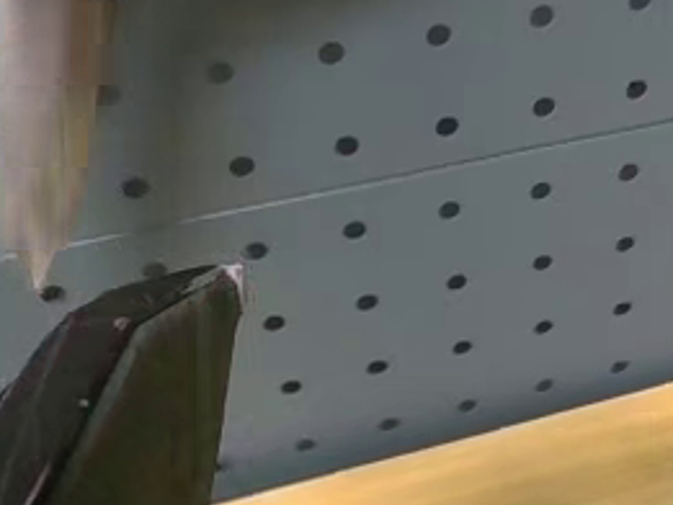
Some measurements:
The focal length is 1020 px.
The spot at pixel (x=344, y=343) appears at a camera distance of 280 mm.
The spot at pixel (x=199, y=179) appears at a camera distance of 239 mm.
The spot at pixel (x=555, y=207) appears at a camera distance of 260 mm.
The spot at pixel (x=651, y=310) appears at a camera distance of 290 mm.
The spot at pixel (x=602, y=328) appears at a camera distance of 291 mm.
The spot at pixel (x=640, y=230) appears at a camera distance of 270 mm.
